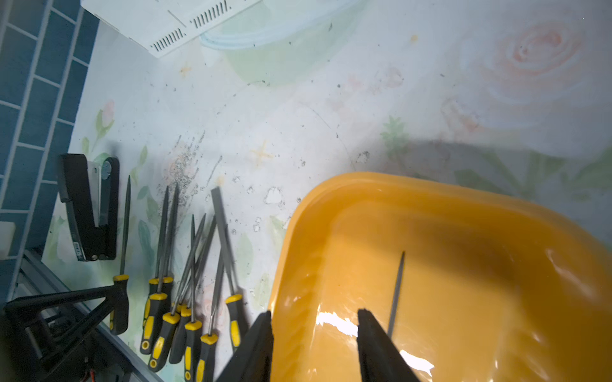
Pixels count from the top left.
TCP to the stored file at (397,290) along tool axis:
62 millimetres
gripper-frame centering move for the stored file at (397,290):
71 millimetres right, 52 millimetres down
